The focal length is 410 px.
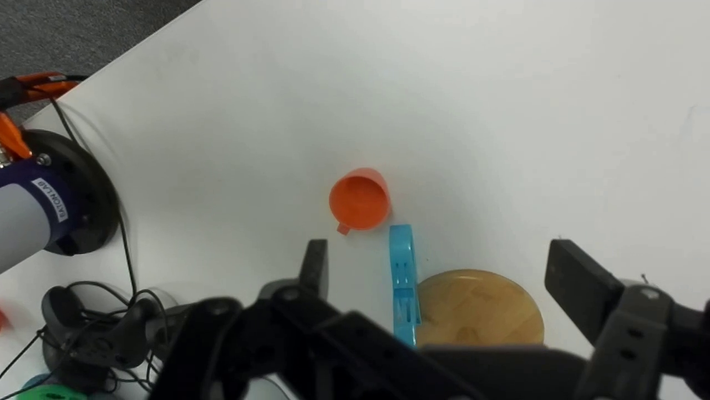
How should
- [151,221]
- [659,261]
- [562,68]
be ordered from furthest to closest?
[151,221], [659,261], [562,68]

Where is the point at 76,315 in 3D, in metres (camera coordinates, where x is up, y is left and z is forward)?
(-0.159, 0.388, 0.565)

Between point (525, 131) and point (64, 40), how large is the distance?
142.0 cm

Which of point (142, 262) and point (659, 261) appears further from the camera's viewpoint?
point (142, 262)

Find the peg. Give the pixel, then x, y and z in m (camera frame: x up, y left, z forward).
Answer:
(402, 260), at (-0.061, -0.046, 0.411)

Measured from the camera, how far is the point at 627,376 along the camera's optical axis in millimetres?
77

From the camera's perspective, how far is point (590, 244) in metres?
0.413

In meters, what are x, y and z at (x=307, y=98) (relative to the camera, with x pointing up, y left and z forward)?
(0.099, 0.048, 0.393)

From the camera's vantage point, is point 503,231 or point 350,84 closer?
point 350,84

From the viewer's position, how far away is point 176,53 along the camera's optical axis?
39.6 cm

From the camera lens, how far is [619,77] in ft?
1.128

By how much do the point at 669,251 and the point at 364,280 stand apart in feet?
1.024

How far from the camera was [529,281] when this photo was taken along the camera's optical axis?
44.2 cm

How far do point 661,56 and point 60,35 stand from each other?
4.937ft

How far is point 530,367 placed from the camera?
0.090 metres

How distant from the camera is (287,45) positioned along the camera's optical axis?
37.4 centimetres

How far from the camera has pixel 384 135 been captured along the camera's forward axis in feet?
1.299
